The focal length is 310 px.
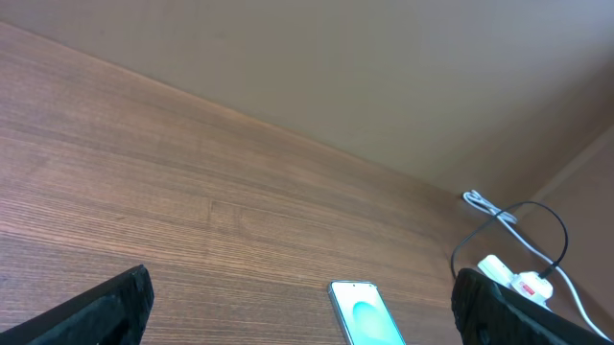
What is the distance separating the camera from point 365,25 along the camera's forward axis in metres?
0.56

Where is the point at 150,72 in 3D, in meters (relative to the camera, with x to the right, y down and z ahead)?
(-0.273, -0.176, 0.536)

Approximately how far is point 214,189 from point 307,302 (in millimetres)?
177

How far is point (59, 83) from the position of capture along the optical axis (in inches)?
15.91

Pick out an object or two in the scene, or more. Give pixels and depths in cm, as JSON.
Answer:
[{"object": "phone", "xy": [364, 314], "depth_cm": 33.3}]

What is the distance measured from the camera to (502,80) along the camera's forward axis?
2.269 feet

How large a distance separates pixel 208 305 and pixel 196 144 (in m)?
0.25

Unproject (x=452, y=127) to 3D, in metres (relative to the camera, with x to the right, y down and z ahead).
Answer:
(0.348, -0.110, 0.745)

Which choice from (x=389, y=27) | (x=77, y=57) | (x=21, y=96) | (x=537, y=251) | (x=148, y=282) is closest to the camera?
(x=148, y=282)

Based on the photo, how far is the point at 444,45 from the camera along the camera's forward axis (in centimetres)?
61.4

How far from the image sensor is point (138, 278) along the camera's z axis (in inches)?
3.41

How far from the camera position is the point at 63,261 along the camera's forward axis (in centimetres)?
23.5

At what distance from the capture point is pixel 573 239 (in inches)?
33.39

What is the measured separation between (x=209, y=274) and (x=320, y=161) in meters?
0.36

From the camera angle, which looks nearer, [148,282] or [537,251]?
[148,282]

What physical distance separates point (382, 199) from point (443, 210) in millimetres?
219

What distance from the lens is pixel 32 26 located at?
46.4cm

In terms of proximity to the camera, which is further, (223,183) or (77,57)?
(77,57)
